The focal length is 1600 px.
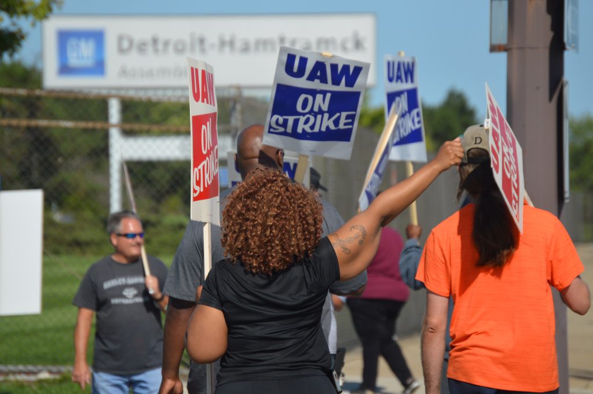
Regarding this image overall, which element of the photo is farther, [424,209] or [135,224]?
[424,209]

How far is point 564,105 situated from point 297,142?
2276 mm

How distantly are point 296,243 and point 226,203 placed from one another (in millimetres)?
536

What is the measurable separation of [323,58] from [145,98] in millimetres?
8951

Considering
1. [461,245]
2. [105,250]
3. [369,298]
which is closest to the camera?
[461,245]

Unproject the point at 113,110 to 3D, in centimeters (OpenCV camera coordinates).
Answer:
(-568, -268, 4991)

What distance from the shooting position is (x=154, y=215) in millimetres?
38281

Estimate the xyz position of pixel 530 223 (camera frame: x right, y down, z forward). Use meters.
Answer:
(0.98, 0.11, 6.73)

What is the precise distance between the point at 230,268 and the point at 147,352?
17.1 ft

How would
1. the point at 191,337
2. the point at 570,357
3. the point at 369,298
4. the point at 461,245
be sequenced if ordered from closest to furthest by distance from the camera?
the point at 191,337, the point at 461,245, the point at 369,298, the point at 570,357

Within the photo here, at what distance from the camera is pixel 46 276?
4022 cm

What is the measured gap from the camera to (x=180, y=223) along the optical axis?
34.1 metres

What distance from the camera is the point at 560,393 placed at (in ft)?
32.4

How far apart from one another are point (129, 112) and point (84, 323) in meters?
49.7

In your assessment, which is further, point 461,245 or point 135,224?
point 135,224

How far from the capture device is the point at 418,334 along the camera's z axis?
24.0 m

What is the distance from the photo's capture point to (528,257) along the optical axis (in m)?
6.67

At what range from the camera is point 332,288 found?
7332 millimetres

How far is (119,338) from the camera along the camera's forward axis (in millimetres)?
10898

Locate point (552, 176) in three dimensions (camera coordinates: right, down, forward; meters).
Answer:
(1.56, -0.13, 9.75)

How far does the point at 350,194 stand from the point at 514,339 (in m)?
13.8

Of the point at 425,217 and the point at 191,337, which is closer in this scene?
the point at 191,337

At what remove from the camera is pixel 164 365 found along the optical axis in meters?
7.36
